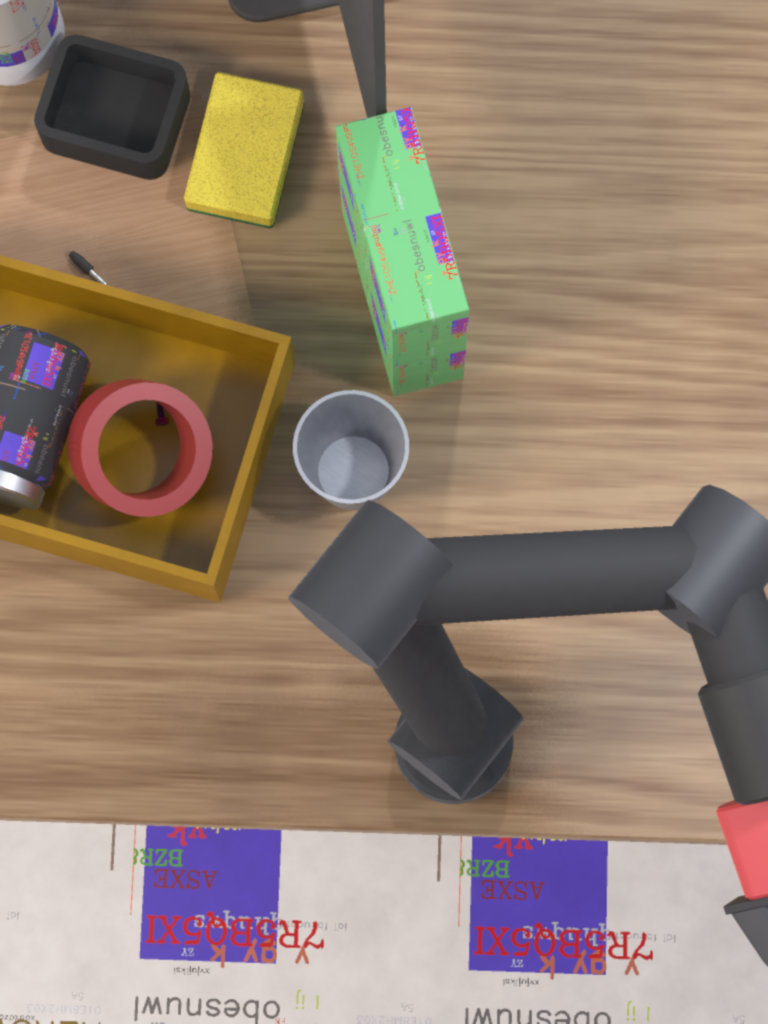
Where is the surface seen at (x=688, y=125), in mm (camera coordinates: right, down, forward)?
(244, -310, 2045)

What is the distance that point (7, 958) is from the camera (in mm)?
2566

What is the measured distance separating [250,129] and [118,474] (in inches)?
11.56

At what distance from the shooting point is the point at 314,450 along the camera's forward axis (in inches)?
77.31

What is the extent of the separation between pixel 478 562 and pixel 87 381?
0.59 meters

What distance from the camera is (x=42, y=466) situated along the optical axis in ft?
6.32

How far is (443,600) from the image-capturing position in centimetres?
149.7

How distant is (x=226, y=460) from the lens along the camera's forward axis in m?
1.99

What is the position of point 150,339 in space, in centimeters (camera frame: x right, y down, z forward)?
(-18.4, -13.6, 200.9)

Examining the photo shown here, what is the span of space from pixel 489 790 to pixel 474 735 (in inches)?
5.44

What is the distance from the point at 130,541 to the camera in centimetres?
197.6

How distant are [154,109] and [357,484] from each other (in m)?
0.35

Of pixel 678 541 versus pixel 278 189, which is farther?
pixel 278 189

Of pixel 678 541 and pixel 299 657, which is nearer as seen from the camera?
pixel 678 541

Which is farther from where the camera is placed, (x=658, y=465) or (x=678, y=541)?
(x=658, y=465)

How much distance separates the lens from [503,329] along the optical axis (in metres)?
2.01

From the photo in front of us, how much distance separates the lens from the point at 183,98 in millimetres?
2023
